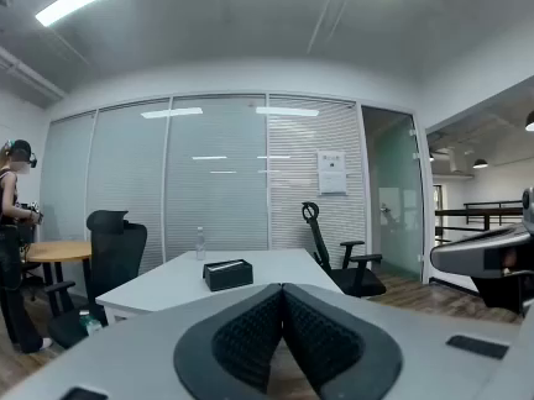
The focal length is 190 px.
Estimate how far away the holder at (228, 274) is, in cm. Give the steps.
Physical size ≈ 21.4 cm
Edge pixels: (204, 278), (252, 271)
Size in the image = √((252 − 204)² + (278 − 271)²) = 49 px
Depth = focal length × physical size ÷ size in the image = 190 × 21.4 ÷ 49 = 83.0 cm
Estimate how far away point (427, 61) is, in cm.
204.5
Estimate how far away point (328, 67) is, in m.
2.065
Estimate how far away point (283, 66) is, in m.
2.009
